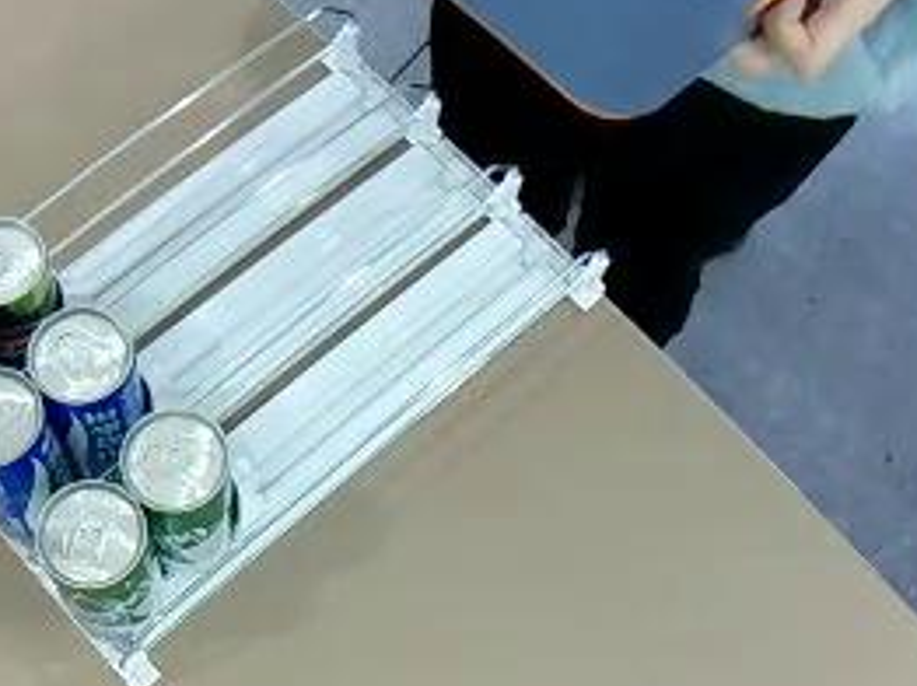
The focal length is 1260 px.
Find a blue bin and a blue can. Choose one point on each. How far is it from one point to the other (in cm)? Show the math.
Blue bin: at (624, 5), depth ≈ 49.0 cm
Blue can: at (82, 355), depth ≈ 59.8 cm
Gap across the image ≈ 27.9 cm
Depth gap = 59.8 − 49.0 = 10.8 cm
Straight-line distance = √(gap across the image² + depth gap²) = √(27.9² + 10.8²) = 29.9 cm
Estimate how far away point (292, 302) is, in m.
0.76
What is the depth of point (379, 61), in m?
1.84
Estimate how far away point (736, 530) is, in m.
0.74
